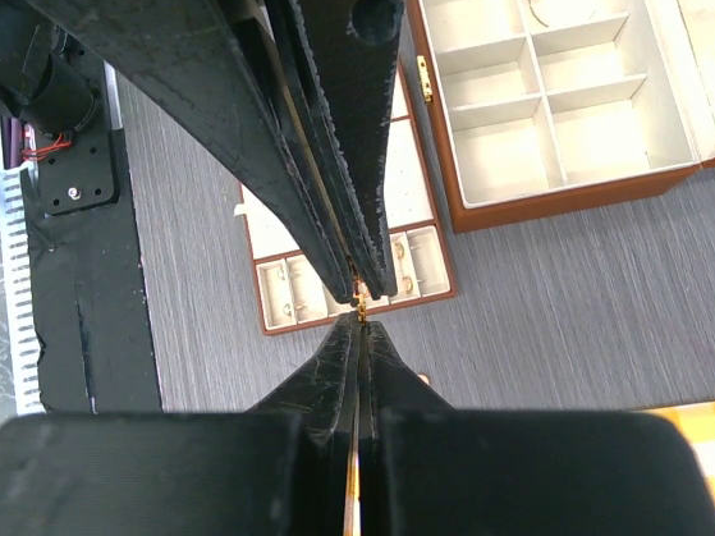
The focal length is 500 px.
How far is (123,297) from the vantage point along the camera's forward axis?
0.44 metres

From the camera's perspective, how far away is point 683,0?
355mm

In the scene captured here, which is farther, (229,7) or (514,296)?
(514,296)

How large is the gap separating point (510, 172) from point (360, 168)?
0.34 meters

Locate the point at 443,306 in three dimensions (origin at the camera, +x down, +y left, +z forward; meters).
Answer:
(0.031, -0.069, 0.405)

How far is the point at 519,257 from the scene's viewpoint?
404 mm

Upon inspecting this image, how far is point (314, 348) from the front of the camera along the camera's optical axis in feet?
1.35

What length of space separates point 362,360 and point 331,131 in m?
0.05

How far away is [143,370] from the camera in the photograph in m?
0.42

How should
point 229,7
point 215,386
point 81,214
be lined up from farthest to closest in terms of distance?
point 81,214 → point 215,386 → point 229,7

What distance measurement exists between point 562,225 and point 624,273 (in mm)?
61

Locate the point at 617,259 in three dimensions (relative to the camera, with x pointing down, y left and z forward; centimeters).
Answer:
(-0.7, -20.8, 39.5)

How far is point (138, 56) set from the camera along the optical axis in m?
0.07

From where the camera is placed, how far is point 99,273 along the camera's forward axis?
1.449 ft

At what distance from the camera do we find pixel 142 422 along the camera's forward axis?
3.4 cm

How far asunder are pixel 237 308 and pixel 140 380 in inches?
4.00

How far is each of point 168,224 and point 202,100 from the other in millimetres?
393

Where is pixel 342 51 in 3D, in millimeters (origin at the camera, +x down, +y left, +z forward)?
(-33, 2, 75)

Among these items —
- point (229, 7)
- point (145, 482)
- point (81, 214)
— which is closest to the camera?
point (145, 482)

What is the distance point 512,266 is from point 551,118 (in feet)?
0.39

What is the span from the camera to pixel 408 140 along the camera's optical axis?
1.337 ft

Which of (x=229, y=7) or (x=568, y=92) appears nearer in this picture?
(x=229, y=7)

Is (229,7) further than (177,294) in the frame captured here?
No
